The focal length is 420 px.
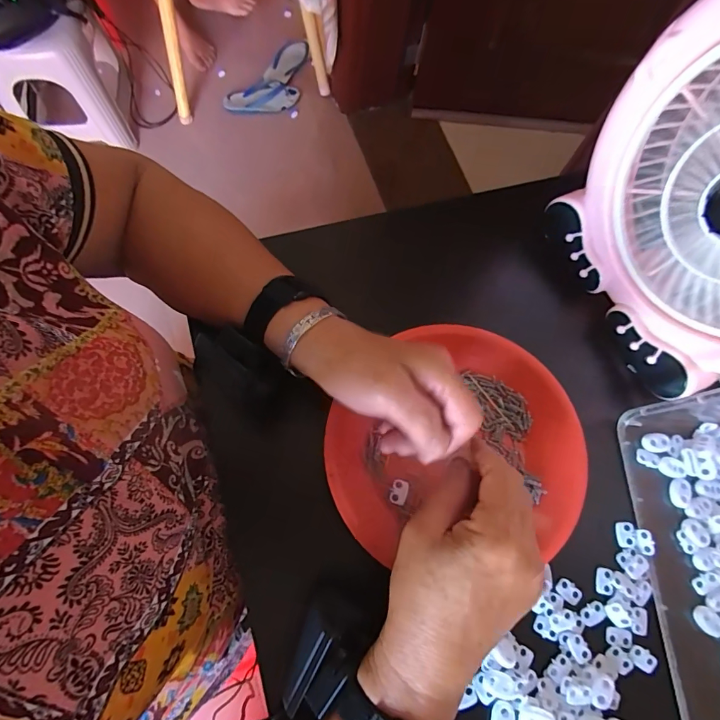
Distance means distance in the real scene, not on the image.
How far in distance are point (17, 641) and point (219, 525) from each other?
0.144m

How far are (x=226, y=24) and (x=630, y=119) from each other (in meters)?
1.978

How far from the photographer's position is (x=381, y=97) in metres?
1.416

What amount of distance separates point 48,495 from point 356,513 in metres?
0.189

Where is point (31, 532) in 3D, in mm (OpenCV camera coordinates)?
(-158, 83, 191)

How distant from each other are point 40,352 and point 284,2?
1852mm

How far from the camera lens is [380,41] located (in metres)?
1.219

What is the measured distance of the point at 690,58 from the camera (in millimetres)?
281

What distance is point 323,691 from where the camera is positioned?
0.225m

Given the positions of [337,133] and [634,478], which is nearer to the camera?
[634,478]

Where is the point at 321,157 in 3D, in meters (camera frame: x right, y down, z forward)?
(-0.130, -0.665, 1.432)

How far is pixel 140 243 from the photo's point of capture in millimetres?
333

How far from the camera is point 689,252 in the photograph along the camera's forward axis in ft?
1.039

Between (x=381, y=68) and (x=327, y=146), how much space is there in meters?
0.263

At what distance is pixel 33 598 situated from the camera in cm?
18.2

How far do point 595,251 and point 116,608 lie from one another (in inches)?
16.89

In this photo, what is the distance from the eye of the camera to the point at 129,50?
50.94 inches

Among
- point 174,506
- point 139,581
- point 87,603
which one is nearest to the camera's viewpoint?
point 87,603

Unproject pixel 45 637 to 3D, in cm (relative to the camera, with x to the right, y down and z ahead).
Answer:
(-14.5, 12.8, 18.0)

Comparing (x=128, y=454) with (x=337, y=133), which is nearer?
(x=128, y=454)

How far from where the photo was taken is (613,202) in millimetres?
352

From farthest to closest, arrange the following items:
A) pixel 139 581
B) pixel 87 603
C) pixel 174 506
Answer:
pixel 174 506 → pixel 139 581 → pixel 87 603

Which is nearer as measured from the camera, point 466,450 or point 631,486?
point 466,450
